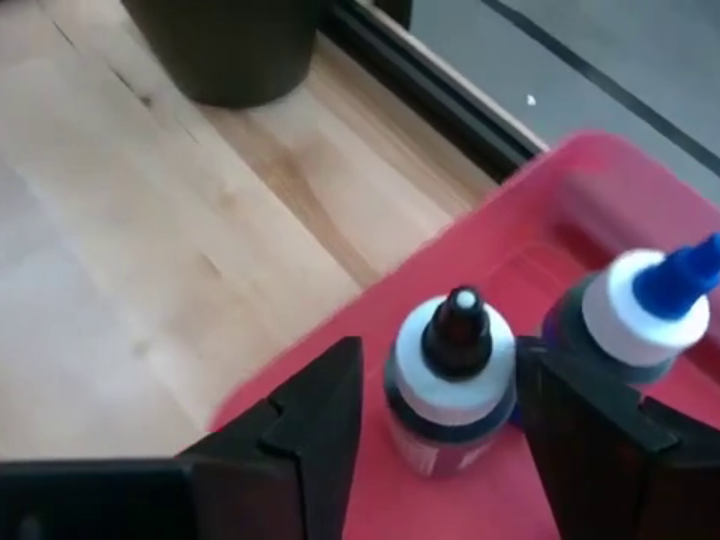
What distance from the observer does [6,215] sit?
0.765ft

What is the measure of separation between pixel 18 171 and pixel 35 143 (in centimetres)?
1.8

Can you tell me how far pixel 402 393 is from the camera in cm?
11.3

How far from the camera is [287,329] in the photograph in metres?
0.211

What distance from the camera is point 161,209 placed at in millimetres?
238

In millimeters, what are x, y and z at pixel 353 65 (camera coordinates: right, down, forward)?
(-3, -122, 291)

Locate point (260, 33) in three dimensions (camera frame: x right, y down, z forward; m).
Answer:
(-0.045, -0.108, 0.226)

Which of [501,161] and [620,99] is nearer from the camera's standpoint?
[501,161]

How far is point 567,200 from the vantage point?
215 millimetres

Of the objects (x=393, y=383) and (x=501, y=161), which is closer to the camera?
(x=393, y=383)

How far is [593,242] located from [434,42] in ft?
5.139

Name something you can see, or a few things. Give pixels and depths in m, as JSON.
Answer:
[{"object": "black-capped bottle", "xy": [455, 351], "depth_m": 0.100}, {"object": "blue-capped bottle", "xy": [653, 299], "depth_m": 0.109}]

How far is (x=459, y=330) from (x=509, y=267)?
0.465 feet

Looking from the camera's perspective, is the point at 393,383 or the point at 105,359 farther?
the point at 105,359

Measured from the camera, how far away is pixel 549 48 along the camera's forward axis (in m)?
1.605

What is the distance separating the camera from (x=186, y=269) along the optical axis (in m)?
0.223

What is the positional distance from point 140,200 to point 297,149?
0.080 meters

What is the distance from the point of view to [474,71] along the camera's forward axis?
153.8 cm
